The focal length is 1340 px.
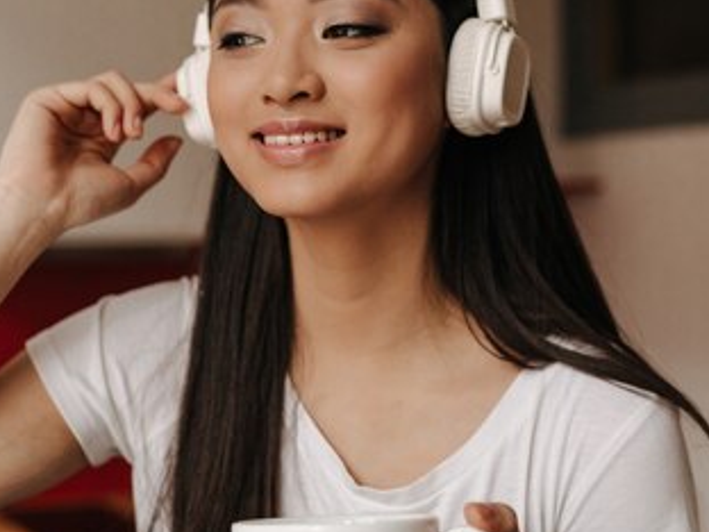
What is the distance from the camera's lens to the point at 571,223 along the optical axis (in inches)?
50.5

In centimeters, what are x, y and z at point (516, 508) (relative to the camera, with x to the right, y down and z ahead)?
(14, 21, 116)

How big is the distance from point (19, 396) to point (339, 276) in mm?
321

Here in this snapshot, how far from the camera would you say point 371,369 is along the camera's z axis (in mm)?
1282

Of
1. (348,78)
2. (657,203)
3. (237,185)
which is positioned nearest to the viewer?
(348,78)

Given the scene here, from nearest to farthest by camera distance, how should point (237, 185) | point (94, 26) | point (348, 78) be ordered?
point (348, 78) < point (237, 185) < point (94, 26)

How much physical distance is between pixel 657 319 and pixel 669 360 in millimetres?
88

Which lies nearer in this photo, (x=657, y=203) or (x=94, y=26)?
(x=94, y=26)

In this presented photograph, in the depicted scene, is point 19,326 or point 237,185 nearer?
point 237,185

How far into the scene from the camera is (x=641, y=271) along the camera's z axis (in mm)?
2838

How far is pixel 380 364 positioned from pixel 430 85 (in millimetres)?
284

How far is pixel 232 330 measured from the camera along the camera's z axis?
1.30 metres

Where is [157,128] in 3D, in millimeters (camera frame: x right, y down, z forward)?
(-344, -241, 2354)

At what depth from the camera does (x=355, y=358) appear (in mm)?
1290

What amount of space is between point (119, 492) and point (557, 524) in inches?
71.2

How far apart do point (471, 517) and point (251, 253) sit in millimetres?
539

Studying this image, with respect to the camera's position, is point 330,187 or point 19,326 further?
point 19,326

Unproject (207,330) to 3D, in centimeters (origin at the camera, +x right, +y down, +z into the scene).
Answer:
(-14, 6, 131)

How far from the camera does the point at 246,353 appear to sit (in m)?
1.29

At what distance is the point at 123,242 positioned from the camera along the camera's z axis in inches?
93.7

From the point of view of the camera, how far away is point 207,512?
1224mm

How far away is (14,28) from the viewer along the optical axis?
7.28 ft

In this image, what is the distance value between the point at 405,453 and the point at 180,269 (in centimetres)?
170
